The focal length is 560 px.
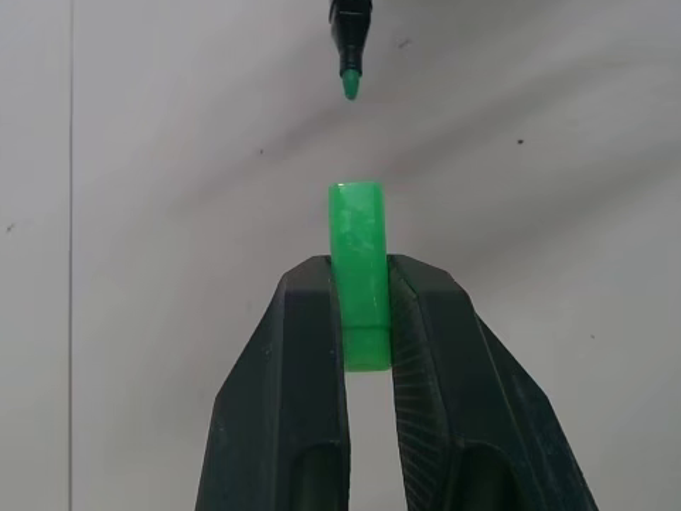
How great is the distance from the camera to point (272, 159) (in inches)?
9.65

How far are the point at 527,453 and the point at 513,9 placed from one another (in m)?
0.201

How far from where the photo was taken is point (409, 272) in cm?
8.9

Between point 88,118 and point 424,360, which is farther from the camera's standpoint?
point 88,118

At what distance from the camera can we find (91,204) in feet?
0.978

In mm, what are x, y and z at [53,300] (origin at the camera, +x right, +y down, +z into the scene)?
(-148, 24, 279)

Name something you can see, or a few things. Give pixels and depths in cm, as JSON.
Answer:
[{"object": "bright green cap", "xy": [357, 251], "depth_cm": 9.5}]

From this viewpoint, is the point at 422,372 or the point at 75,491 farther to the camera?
the point at 75,491

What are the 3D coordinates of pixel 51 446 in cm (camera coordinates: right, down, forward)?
(-12.7, 8.4, 24.0)

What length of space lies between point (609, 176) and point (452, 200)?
4.9cm

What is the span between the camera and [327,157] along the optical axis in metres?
0.230

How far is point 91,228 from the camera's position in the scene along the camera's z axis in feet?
0.949

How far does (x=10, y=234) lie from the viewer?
0.325 m

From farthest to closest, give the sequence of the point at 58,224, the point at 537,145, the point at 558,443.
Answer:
the point at 58,224
the point at 537,145
the point at 558,443

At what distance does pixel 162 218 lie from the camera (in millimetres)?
265

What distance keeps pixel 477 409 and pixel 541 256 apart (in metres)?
0.120

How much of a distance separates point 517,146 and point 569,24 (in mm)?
53

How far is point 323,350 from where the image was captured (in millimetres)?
70
